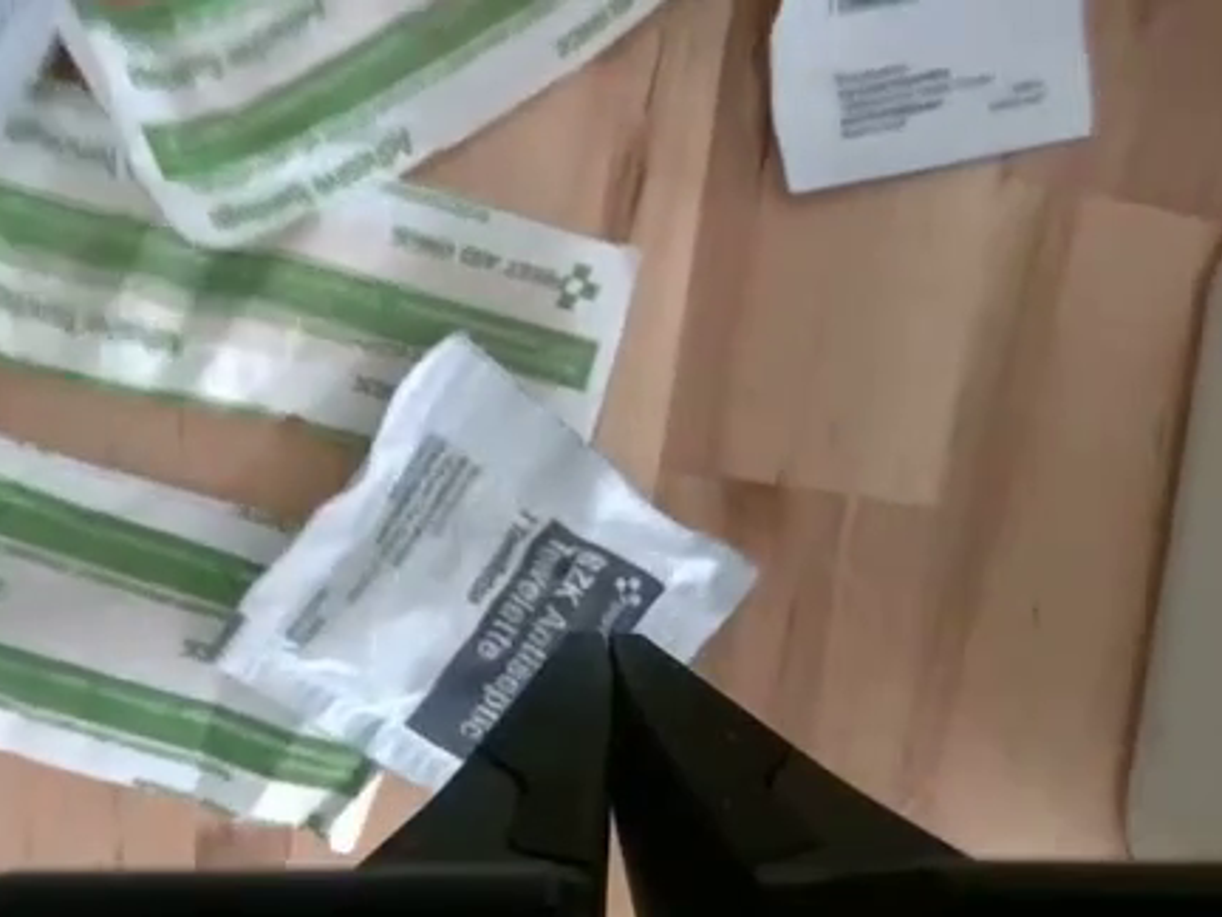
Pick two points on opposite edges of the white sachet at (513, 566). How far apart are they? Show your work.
Physical size ≈ 5.1 cm
Edges: (369, 750), (599, 457)
Size in pixels = √((599 − 369)² + (750 − 457)²) = 372 px
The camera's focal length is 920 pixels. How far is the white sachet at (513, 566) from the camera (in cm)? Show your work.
Depth = focal length × physical size / size in pixels = 920 × 5.1 / 372 = 12.6 cm
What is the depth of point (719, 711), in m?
0.082
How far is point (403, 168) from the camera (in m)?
0.117
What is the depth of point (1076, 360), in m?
0.138
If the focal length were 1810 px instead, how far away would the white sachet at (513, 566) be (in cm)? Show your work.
Depth = focal length × physical size / size in pixels = 1810 × 5.1 / 372 = 24.8 cm
